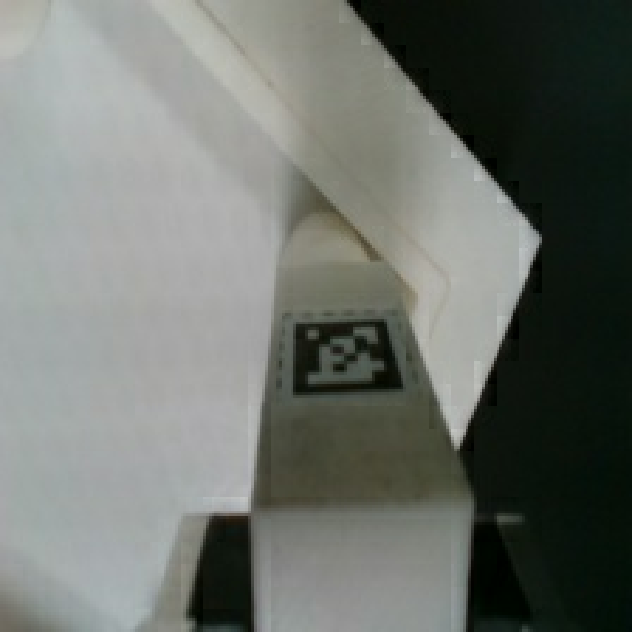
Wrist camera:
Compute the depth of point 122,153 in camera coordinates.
14.3 centimeters
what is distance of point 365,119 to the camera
12.3 centimeters
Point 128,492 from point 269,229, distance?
7.6 centimeters
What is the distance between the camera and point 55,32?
13.5 centimeters
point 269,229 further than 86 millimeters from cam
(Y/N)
Y
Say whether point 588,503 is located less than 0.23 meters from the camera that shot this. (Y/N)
Y
